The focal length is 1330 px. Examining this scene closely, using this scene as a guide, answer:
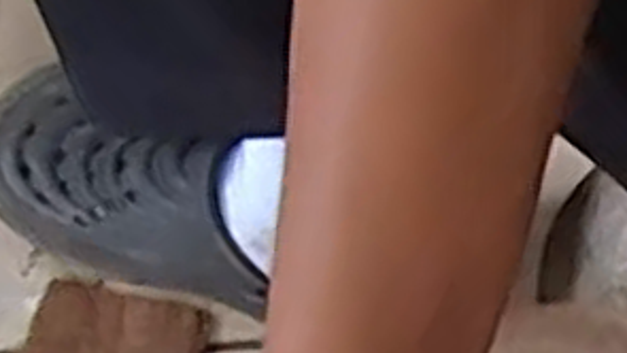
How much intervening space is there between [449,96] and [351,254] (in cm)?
4.6

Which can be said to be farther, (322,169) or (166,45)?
(166,45)

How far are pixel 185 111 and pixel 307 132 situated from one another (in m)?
0.245

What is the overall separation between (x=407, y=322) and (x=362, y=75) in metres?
0.062

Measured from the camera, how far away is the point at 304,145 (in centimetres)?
33.6

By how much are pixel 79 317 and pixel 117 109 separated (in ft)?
0.386

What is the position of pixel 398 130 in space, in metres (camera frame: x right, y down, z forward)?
(0.021, -0.011, 0.326)

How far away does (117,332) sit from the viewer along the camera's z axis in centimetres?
65.0

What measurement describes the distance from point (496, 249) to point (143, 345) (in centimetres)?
33.7

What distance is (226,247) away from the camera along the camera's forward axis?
59.4cm

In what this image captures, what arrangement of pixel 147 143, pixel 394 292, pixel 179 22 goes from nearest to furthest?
pixel 394 292 < pixel 179 22 < pixel 147 143

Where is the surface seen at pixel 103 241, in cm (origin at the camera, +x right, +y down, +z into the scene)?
(-9.9, 3.1, 63.3)

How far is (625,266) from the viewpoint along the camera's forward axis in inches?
21.94

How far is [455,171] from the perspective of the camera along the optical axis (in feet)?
1.086

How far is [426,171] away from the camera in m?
0.329

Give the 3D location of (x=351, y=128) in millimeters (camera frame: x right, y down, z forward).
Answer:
(9, -12, 327)

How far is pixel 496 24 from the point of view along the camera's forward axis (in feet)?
1.076

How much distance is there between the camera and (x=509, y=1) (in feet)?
1.077

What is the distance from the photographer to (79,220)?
627 millimetres

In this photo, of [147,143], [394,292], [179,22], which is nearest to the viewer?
[394,292]

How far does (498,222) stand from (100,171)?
1.064 feet

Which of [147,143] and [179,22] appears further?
[147,143]
